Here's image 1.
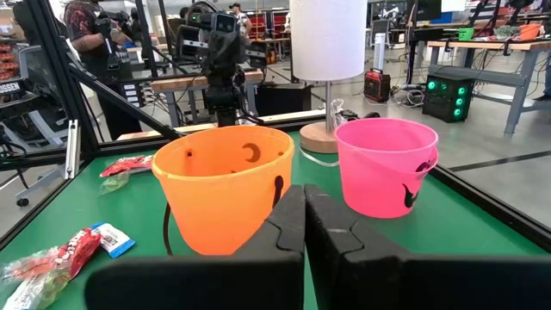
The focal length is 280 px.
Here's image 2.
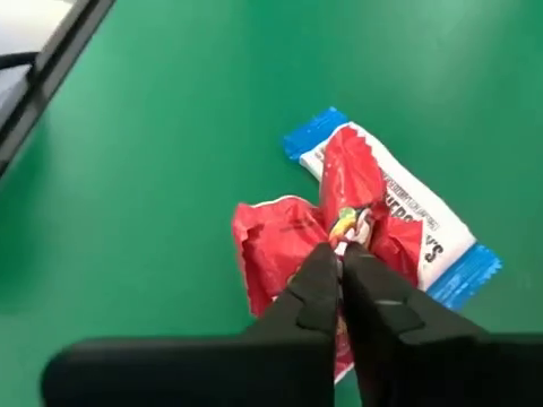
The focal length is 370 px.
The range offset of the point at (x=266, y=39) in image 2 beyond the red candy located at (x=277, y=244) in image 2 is 0.08 metres.
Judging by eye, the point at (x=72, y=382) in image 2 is 0.04 metres from the camera.
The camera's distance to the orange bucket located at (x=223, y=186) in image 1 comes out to 0.28 metres.
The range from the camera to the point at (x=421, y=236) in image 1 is 0.38 metres.
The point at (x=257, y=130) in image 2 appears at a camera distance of 0.17 metres.
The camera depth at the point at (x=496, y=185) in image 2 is 0.16 metres.
